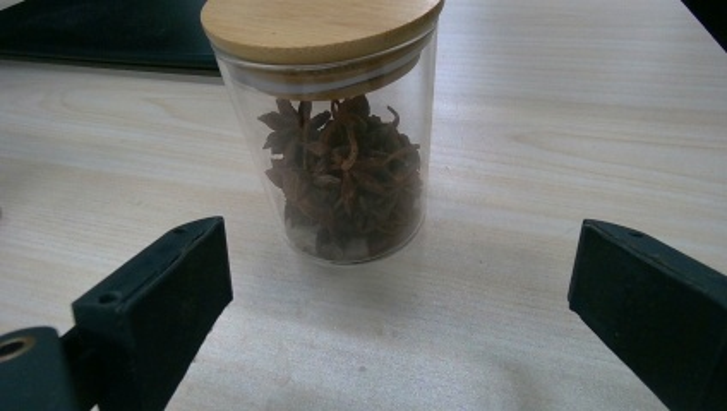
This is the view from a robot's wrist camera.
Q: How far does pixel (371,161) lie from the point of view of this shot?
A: The camera is 11.2 centimetres from pixel (371,161).
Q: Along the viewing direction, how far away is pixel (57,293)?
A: I'd say 14.5 centimetres.
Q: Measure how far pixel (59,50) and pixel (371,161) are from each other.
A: It's about 31.4 centimetres.
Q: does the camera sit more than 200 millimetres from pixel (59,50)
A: Yes
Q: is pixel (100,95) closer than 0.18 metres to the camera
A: No
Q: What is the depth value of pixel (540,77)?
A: Roughly 22.7 centimetres.
